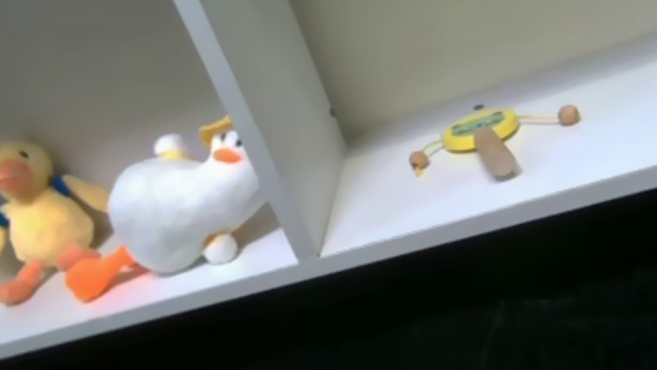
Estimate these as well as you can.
Give me the depth of the surface at (339,169). Measure in mm.
Estimated at 435 millimetres.
What's the camera's distance to the surface at (322,343)? Measure in mm.
It's about 397 millimetres away.
Could you tell me how far apart the surface at (484,42) and the surface at (217,59) really are? Measure in mm.
Approximately 267 millimetres.
What's the depth of the surface at (484,42) in this frame? Measure in mm.
Maybe 466 millimetres.
